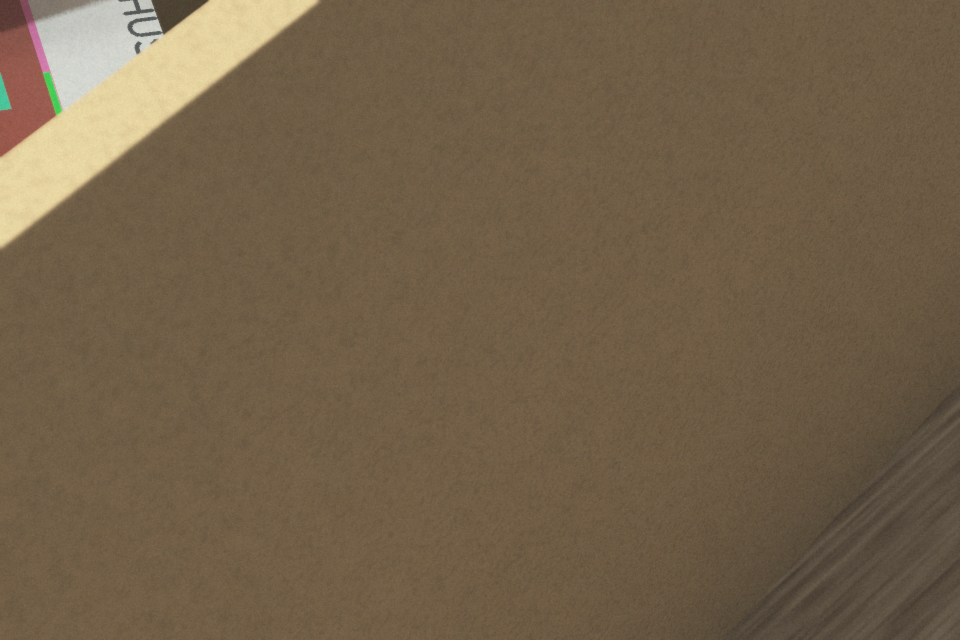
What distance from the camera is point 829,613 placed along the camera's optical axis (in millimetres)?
468

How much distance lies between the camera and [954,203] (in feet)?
1.460

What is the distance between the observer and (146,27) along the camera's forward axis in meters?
0.387

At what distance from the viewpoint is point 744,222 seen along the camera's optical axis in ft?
1.221

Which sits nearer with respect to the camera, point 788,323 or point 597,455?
point 597,455

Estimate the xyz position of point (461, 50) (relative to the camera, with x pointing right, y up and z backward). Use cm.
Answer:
(-0.2, 3.0, -28.1)

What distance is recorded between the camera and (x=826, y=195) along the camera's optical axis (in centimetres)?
39.3

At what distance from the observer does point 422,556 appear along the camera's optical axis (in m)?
0.341

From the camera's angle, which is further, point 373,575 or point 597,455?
point 597,455

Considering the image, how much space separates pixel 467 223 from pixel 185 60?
0.063m

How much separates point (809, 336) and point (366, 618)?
4.52 inches

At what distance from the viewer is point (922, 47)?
39.4 centimetres

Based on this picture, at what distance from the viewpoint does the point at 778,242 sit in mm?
387

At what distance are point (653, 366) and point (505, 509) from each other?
34 mm

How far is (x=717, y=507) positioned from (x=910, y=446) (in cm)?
8.1

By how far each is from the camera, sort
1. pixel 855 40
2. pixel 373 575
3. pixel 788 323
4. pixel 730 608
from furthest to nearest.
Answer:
pixel 730 608, pixel 788 323, pixel 855 40, pixel 373 575

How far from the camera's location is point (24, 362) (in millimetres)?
245

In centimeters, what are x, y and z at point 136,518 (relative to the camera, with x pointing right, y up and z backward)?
(-3.8, -2.2, -27.6)

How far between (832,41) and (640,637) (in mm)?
116

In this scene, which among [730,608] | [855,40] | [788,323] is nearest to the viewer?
[855,40]

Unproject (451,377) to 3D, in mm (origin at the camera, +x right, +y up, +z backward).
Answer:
(-4, -7, -320)

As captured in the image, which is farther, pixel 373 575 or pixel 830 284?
pixel 830 284

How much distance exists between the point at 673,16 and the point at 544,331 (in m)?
0.046
